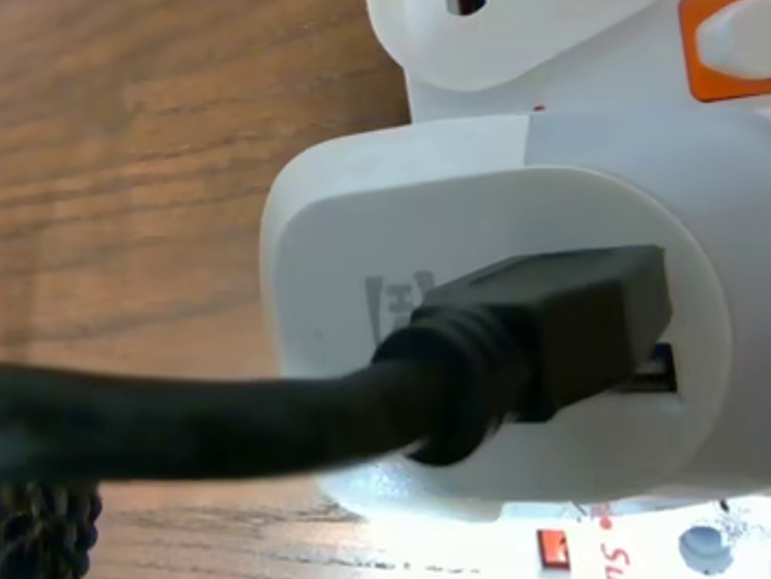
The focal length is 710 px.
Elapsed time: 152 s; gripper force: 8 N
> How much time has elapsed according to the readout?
152 seconds
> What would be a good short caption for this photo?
A close-up of a cable connected to an adapter above a tabletop.
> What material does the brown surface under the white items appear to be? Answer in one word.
Wood
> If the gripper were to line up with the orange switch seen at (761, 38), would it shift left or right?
right
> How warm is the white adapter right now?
I can't tell its temperature from a photo.
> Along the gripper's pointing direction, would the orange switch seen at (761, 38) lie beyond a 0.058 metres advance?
nope
